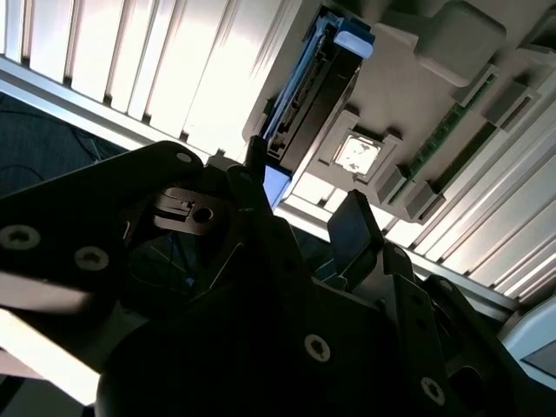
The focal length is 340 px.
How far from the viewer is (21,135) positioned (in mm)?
1275

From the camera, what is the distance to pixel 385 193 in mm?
333

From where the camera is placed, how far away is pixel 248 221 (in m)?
0.093

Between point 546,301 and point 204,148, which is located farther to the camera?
point 546,301

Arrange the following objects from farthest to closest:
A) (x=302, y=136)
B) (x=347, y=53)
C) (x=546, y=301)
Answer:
(x=546, y=301)
(x=302, y=136)
(x=347, y=53)

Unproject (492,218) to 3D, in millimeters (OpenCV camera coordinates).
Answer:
(231, 12, 365)

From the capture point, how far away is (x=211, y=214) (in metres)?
0.106

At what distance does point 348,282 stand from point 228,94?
245mm

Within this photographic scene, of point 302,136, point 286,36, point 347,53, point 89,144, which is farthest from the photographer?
point 89,144

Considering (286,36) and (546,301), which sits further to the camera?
(546,301)

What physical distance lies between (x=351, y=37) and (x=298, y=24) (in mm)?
159

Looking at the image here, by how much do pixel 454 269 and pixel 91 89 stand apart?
437 mm

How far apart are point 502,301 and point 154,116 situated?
46.1 cm

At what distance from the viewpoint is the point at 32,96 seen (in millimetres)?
332

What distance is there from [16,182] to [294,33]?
5.032 feet

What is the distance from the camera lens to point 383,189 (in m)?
0.337

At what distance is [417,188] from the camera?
0.342m

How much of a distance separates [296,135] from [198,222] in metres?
0.087

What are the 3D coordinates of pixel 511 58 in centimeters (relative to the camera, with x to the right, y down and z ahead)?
(19.1, -12.1, 27.7)

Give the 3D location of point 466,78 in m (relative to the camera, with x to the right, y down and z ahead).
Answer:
(0.090, -0.061, 0.162)

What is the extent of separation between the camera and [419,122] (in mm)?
310

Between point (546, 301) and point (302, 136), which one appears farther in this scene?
point (546, 301)

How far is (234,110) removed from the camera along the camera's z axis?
1.070ft
